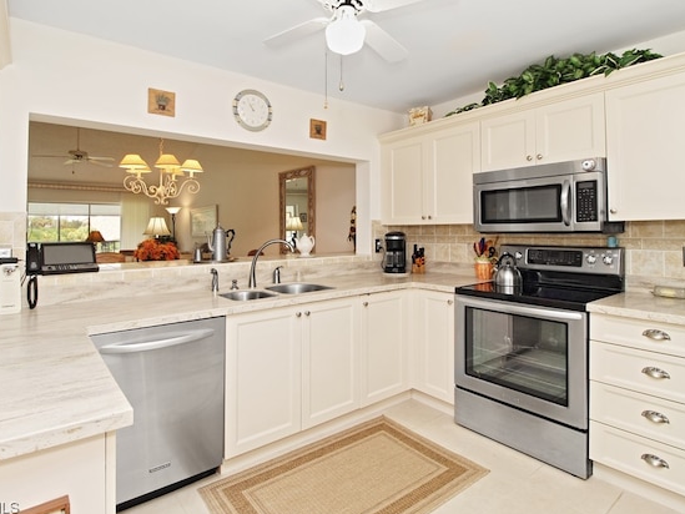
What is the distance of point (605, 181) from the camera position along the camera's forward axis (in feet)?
7.32

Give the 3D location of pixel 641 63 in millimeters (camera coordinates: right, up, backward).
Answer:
(1567, 1017, -2111)

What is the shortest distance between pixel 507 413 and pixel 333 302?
120 cm

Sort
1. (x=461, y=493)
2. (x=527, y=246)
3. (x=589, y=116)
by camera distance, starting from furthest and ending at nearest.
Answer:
(x=527, y=246)
(x=589, y=116)
(x=461, y=493)

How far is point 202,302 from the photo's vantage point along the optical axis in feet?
6.91

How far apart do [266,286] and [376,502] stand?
60.6 inches

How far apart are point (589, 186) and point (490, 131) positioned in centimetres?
77

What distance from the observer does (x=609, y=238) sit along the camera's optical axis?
2466 mm

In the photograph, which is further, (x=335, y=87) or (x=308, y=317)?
(x=335, y=87)

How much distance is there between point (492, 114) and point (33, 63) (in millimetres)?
2704

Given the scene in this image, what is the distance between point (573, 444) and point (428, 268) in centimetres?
177

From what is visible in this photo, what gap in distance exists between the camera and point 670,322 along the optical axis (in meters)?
1.77

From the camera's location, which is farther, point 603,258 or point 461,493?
point 603,258

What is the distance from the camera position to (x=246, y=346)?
2.06 m

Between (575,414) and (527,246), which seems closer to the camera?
(575,414)

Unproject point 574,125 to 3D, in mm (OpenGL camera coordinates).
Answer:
(1354, 770, -2344)

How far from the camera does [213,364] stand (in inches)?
76.6

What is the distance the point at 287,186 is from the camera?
5141mm

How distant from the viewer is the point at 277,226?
5398mm

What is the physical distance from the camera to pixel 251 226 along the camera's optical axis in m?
6.07

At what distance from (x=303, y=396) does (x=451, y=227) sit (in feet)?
6.20

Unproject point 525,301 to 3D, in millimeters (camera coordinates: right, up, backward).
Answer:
(1018, -246, -2225)

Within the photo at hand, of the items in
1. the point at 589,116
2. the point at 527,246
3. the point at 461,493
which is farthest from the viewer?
the point at 527,246
